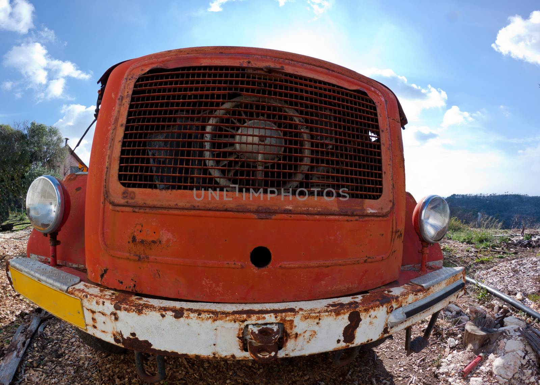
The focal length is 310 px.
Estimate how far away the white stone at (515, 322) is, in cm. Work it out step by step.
Edge pixels: (503, 321), (525, 322)
True size ≈ 21.0 cm
Size in pixels = √((525 - 503)² + (322 - 321)²) = 22 px
Depth = focal length × true size / size in pixels = 310 × 21.0 / 22 = 295.9 cm
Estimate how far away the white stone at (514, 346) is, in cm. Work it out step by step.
Edge pixels: (504, 347), (524, 345)
True size ≈ 16.9 cm
Size in pixels = √((524 - 504)² + (347 - 345)²) = 20 px
Depth = focal length × true size / size in pixels = 310 × 16.9 / 20 = 261.9 cm
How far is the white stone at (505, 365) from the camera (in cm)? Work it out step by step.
Edge pixels: (492, 365), (521, 365)
True size ≈ 22.3 cm
Size in pixels = 521 - 492 = 29 px
Depth = focal length × true size / size in pixels = 310 × 22.3 / 29 = 238.4 cm
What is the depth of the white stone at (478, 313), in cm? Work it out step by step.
Edge pixels: (466, 312), (487, 312)
True size ≈ 20.7 cm
Size in pixels = 487 - 466 = 21 px
Depth = focal length × true size / size in pixels = 310 × 20.7 / 21 = 305.6 cm
